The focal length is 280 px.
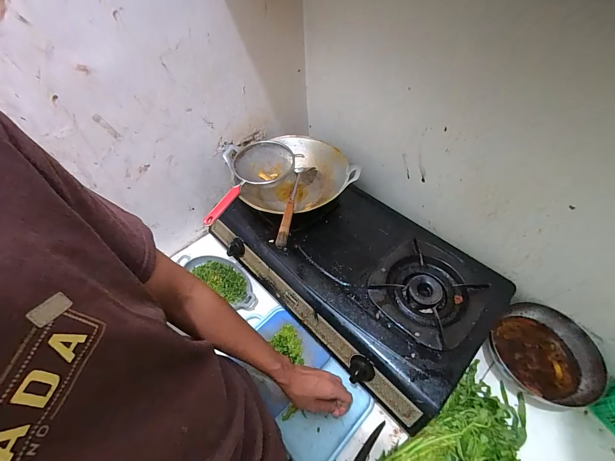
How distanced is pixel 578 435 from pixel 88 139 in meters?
1.119

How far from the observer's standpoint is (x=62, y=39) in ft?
1.514

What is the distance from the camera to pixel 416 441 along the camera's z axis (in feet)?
1.743

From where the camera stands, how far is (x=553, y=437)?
0.554 metres

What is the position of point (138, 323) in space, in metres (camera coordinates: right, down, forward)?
(-0.150, 0.082, 0.251)

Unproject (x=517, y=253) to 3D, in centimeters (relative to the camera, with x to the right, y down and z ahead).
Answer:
(45.0, 4.9, 61.1)

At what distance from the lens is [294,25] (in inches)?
25.85

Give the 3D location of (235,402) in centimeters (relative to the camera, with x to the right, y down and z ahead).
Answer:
(-8.8, 21.0, 34.7)

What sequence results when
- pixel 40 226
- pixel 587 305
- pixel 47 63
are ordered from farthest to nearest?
pixel 587 305 > pixel 47 63 > pixel 40 226

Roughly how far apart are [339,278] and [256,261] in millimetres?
224

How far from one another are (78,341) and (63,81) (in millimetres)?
516

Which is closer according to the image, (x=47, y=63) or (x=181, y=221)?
(x=47, y=63)

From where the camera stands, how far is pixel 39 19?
43.3cm

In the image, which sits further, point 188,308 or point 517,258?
point 517,258

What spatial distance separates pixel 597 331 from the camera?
579 millimetres

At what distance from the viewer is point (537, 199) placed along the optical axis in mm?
533

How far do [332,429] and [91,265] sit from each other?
55.2 centimetres

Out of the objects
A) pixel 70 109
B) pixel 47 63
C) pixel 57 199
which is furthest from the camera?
pixel 70 109

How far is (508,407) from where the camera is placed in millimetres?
583

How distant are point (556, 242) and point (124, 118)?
0.890 metres

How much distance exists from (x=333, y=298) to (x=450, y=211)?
0.357 m

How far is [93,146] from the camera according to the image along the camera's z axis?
22.38 inches

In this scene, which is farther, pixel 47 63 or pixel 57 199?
pixel 47 63
